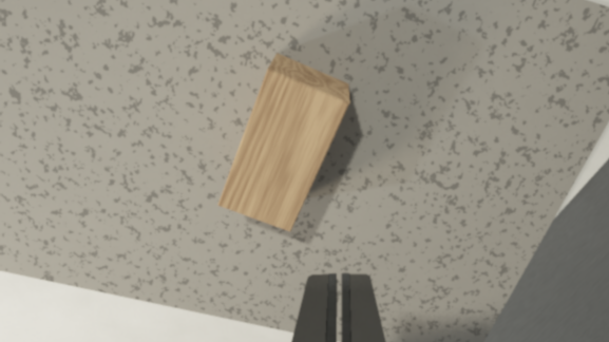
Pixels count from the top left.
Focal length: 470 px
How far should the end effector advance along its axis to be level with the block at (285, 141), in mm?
approx. 163 mm
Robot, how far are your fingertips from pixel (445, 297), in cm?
approx. 28.4 cm
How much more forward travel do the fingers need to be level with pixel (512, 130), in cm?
approx. 20.5 cm
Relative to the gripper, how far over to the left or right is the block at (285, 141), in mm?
31 mm to the left
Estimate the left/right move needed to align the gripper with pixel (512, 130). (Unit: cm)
11.1 cm to the right
